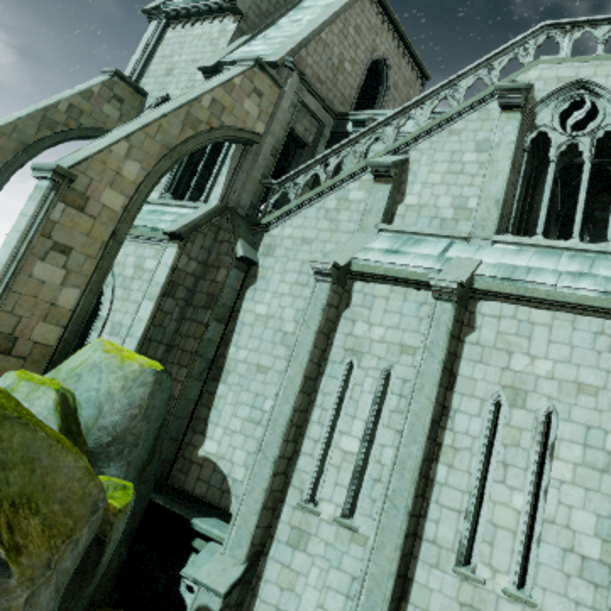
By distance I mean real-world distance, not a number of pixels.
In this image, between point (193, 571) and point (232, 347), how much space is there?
5334mm

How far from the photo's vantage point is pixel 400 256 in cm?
1248

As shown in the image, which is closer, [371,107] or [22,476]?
[22,476]

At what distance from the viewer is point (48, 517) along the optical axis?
695 centimetres

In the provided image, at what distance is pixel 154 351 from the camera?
51.5 feet

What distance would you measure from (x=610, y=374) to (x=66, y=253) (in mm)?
11655

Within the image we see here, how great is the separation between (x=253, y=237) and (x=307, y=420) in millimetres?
6314

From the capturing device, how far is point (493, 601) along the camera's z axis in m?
9.59

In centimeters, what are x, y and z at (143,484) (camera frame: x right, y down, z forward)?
(-341, 377, 1357)

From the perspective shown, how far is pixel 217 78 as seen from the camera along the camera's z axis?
15.9m

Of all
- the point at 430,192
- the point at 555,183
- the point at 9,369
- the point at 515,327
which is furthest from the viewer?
the point at 555,183

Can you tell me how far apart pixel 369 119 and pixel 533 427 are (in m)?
12.4

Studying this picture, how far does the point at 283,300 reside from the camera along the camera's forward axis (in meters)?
15.4

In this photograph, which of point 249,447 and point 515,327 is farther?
point 249,447

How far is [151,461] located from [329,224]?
23.4 feet

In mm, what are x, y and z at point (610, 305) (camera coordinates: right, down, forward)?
(5639, 21, 9409)

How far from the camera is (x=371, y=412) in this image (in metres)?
11.8

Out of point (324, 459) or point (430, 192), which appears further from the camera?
point (430, 192)

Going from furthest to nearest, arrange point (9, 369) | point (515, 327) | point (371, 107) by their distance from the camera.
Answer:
point (371, 107) → point (9, 369) → point (515, 327)

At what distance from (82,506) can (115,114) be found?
1694 centimetres

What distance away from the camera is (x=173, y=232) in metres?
15.6

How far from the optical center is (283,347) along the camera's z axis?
14.9 meters

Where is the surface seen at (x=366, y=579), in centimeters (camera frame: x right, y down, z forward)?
(117, 468, 1038)
